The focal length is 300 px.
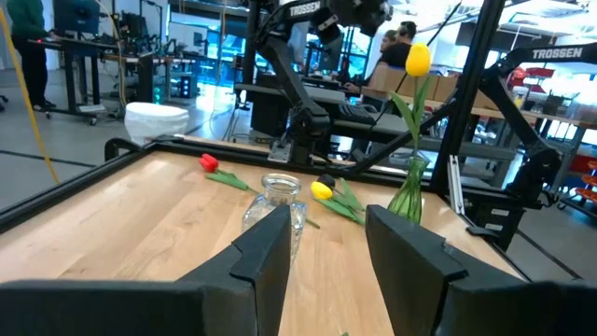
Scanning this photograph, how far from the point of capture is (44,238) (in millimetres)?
379

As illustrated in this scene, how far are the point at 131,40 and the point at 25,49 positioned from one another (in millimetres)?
1195

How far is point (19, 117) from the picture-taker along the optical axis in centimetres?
374.0

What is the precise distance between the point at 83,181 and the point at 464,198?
85.5 cm

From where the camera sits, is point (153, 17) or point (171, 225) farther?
point (153, 17)

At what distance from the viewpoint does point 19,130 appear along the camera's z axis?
328.6 centimetres

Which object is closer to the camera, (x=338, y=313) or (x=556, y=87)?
(x=338, y=313)

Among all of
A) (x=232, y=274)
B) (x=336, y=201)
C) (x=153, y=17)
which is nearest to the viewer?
(x=232, y=274)

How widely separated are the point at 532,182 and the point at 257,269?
0.94 metres

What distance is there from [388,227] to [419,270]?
0.059 feet

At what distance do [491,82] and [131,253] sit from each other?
861mm

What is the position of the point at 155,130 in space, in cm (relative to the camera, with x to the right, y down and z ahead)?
(-112.8, -31.5, 233.0)

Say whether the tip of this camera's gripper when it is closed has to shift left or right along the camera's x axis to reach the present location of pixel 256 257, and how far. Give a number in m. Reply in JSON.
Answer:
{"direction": "left", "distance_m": 0.020}

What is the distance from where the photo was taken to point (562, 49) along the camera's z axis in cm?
67.3

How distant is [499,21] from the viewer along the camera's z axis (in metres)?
0.67

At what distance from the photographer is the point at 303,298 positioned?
35.7 cm

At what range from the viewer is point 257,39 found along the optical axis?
79.1 cm

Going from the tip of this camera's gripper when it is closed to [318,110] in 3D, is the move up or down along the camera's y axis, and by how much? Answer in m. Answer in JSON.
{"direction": "up", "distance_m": 0.170}

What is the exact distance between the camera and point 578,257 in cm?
244.0

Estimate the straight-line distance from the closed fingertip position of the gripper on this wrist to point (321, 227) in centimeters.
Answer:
42.6

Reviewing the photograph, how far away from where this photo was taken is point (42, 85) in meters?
3.82

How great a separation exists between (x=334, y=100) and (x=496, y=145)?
6.809 feet

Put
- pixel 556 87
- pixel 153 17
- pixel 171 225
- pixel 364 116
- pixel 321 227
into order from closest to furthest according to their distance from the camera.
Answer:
pixel 171 225, pixel 321 227, pixel 364 116, pixel 556 87, pixel 153 17

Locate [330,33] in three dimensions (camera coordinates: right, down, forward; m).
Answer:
(0.056, -0.259, 0.567)

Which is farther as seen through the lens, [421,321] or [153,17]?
[153,17]

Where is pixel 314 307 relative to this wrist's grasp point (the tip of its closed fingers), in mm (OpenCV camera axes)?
(6, 137, 235)

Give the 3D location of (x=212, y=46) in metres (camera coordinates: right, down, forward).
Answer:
(-1.375, -1.932, 4.664)
